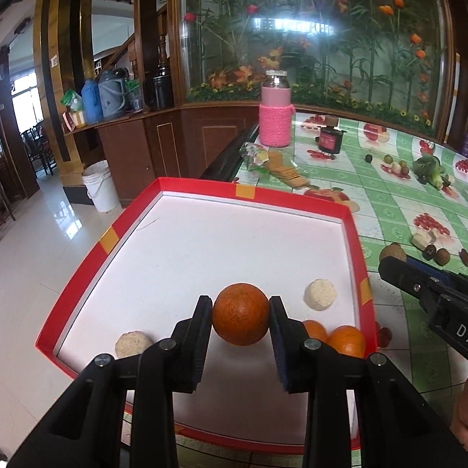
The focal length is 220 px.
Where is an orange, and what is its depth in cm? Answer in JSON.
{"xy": [240, 314], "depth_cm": 9.7}
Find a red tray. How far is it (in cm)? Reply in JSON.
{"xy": [345, 213], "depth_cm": 25.7}
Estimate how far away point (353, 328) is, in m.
0.140
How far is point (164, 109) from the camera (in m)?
1.149
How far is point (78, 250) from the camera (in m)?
1.310
